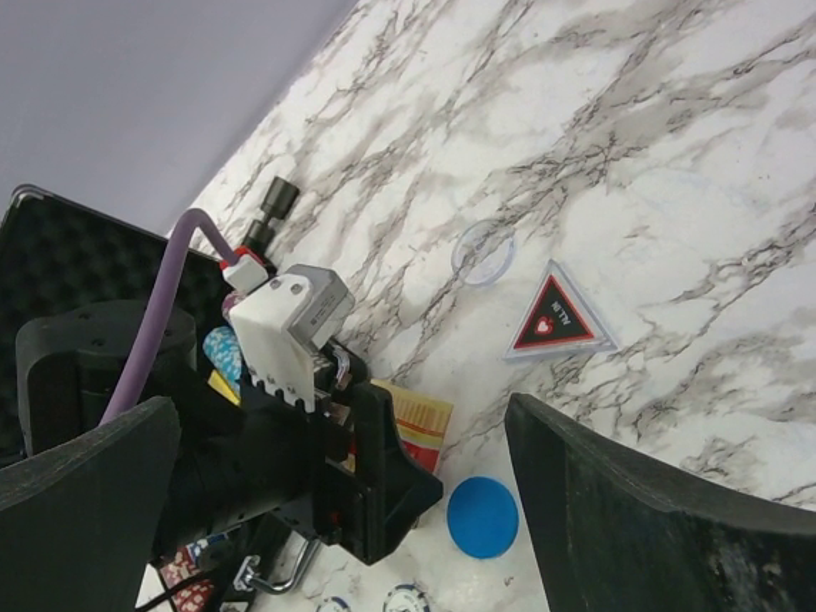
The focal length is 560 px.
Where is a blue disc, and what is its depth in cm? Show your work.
Pixel: (481, 505)
Edges: (482, 477), (482, 558)
Size in pixels = 558 − 477 = 81 px
Real size ≈ 4.9 cm
Distance from the camera = focal length × real size ÷ size in pixels = 560 × 4.9 ÷ 81 = 33.9 cm
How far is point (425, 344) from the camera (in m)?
0.427
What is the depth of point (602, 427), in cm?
31.8
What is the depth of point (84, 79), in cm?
63.2
